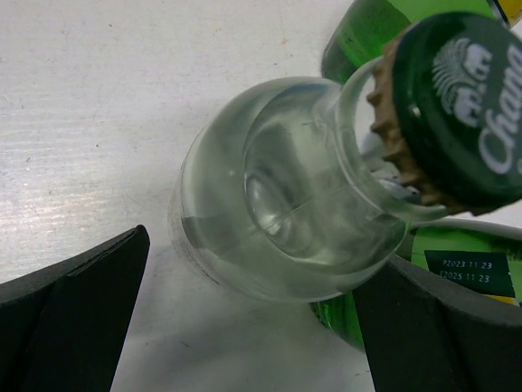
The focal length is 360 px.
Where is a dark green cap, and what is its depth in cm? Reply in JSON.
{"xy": [471, 94], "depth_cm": 4.3}
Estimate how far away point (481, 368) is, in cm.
6.0
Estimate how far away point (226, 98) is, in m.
0.214
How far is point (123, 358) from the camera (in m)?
0.174
